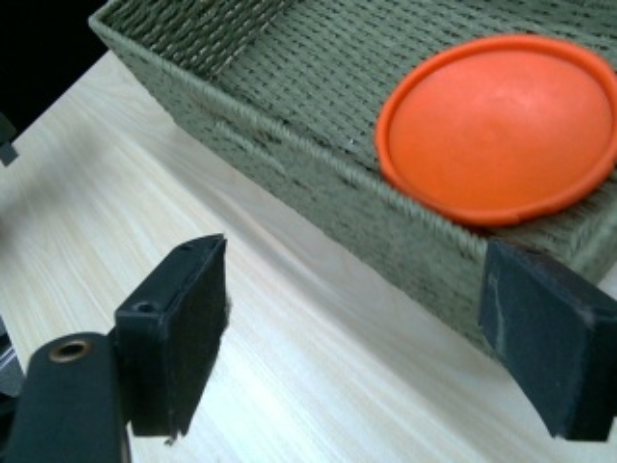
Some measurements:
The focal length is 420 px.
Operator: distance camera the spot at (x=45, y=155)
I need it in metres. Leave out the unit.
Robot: 0.507
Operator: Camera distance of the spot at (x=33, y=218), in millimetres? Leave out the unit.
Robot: 454
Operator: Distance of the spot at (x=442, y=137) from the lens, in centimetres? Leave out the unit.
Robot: 27.9
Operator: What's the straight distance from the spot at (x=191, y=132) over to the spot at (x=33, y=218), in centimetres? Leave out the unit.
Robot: 21.5
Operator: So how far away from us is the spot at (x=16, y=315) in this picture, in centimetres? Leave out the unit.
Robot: 39.3
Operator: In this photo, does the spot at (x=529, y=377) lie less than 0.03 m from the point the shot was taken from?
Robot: no
